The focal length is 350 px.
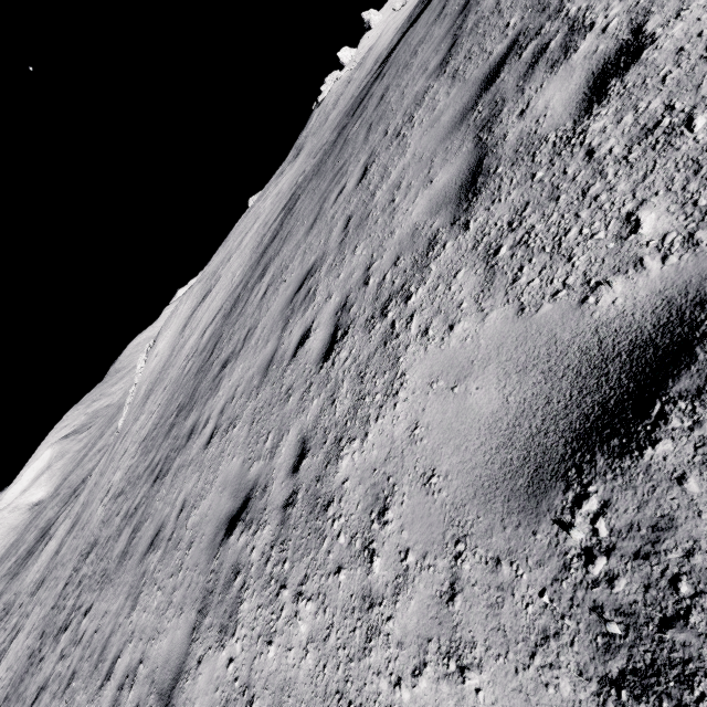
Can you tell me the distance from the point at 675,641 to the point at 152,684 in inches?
206

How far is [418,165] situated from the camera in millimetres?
4598

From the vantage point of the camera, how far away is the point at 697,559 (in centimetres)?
115

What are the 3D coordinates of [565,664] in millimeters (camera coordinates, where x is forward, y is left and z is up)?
(1289, -771, -1134)

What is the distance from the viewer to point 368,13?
2283 inches

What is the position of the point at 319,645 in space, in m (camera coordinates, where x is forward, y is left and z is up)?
(2.26, 0.22, -1.87)

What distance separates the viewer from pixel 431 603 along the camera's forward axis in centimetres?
179

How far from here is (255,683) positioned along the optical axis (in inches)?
102

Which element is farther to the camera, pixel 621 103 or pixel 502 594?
pixel 621 103

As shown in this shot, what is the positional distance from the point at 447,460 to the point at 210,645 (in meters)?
3.13

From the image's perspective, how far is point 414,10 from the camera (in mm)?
18562

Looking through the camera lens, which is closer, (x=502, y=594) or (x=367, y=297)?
(x=502, y=594)

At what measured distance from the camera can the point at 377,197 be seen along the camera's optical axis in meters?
5.39

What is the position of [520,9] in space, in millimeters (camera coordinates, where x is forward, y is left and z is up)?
(4199, -1988, 4088)

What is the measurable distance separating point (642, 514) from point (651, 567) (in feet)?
0.56

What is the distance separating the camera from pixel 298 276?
720cm

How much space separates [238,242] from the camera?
103 feet

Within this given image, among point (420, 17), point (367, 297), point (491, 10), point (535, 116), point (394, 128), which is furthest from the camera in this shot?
point (420, 17)

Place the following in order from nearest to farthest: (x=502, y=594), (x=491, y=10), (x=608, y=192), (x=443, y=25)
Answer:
1. (x=502, y=594)
2. (x=608, y=192)
3. (x=491, y=10)
4. (x=443, y=25)

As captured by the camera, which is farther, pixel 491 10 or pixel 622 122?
pixel 491 10

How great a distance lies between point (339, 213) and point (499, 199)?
178 inches

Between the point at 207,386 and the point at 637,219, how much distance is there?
10005mm

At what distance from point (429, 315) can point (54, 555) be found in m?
41.5
